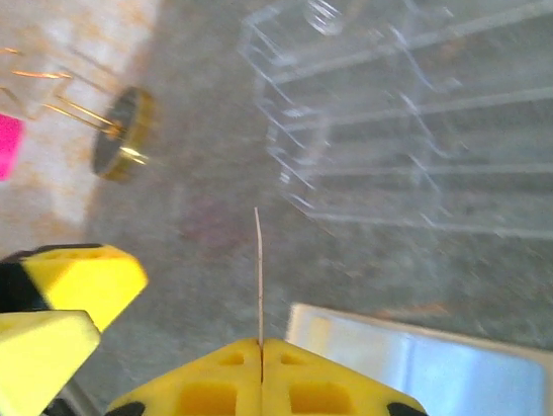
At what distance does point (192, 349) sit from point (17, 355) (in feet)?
0.763

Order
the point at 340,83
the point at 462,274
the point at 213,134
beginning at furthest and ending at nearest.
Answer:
the point at 213,134 → the point at 340,83 → the point at 462,274

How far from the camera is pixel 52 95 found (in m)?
0.658

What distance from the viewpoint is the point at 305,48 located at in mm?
243

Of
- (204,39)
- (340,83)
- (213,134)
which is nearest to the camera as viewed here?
(340,83)

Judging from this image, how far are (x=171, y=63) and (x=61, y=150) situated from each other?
0.262 meters

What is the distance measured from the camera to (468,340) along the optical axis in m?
0.198

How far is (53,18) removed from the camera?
653mm

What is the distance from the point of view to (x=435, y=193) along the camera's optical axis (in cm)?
23.5

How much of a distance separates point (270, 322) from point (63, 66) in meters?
0.618

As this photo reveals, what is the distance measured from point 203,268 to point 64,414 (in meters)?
0.279

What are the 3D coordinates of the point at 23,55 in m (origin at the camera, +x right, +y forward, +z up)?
(-0.412, 0.628, 0.249)

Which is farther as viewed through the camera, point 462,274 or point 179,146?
point 179,146

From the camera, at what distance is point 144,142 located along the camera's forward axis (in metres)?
0.567

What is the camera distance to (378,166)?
26.9cm

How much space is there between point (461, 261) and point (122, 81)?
702 millimetres

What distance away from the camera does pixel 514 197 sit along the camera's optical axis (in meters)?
0.205

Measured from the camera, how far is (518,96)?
0.219 m

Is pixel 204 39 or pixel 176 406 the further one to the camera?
pixel 204 39

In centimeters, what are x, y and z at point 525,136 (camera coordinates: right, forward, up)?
(13.0, 21.0, 3.8)

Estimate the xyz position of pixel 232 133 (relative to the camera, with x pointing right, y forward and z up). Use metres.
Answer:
(-0.046, 0.410, 0.078)

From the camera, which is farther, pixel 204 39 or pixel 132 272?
pixel 204 39
